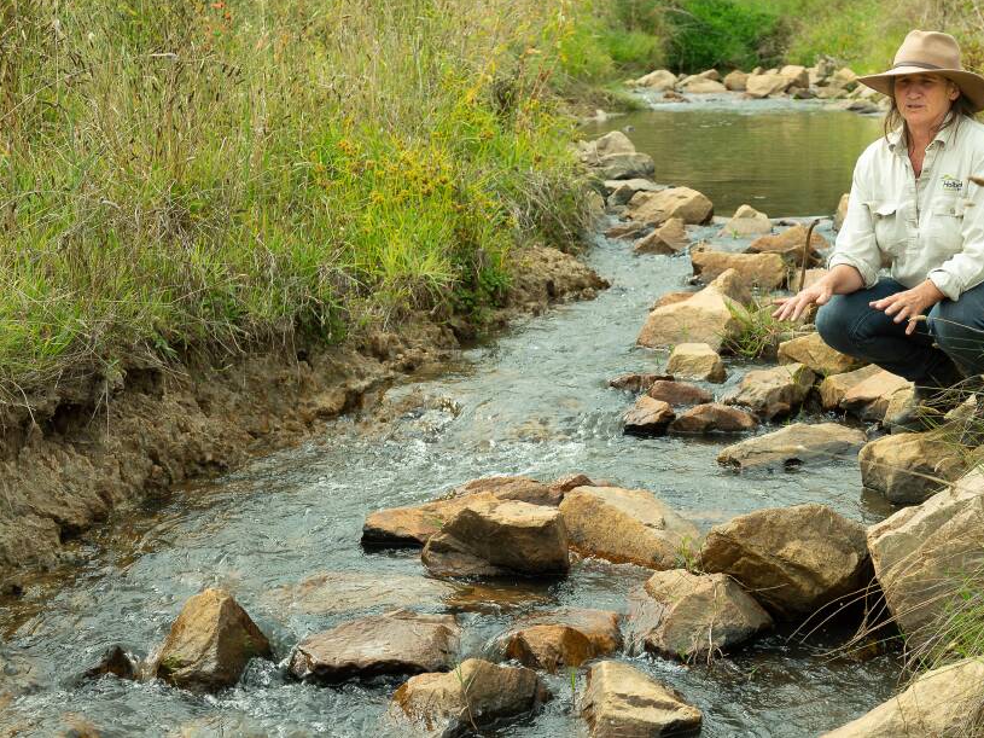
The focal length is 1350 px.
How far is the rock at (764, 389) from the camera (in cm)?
561.3
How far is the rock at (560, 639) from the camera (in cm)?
346.9
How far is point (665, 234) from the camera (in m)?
9.070
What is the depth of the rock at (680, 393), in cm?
564.1
